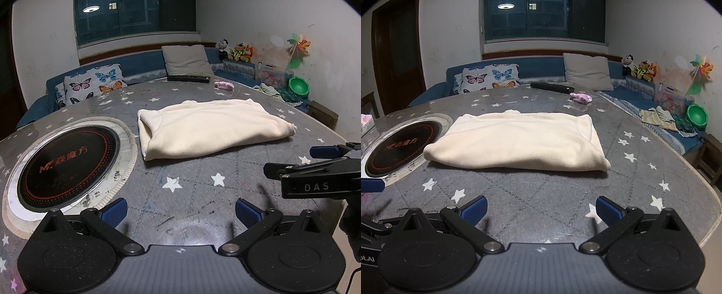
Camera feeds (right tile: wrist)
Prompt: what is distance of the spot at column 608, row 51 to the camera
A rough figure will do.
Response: 93 in

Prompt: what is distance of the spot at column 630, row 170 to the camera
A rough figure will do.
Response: 9 in

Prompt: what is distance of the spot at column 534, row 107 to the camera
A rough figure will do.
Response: 16 in

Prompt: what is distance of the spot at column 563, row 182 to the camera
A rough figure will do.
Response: 8 in

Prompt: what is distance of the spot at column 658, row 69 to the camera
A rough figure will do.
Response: 58 in

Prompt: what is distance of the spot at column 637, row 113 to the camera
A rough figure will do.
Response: 49 in

